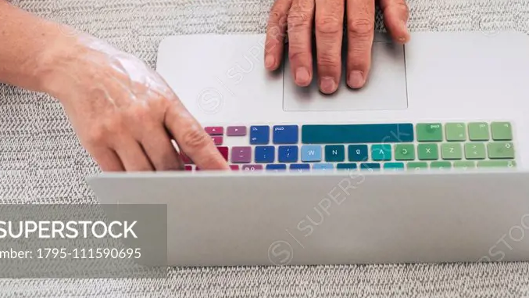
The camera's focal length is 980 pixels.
Question: How far is the colorful laptop keyboard from where the picture was taken? Say it as you would aloud.
Answer: Seventy-three centimetres

Question: How much distance separates the camera from the blue keyboard key @ [359, 133]? Say it as you would aloud.
Answer: Seventy-four centimetres

Question: Which would the camera see as farther away: the spot at pixel [216, 194] or the spot at pixel [223, 100]?
Answer: The spot at pixel [223, 100]

Question: For this image, determine the depth of the spot at pixel [301, 71]. Say it as you would aloud.
Answer: Seventy-six centimetres

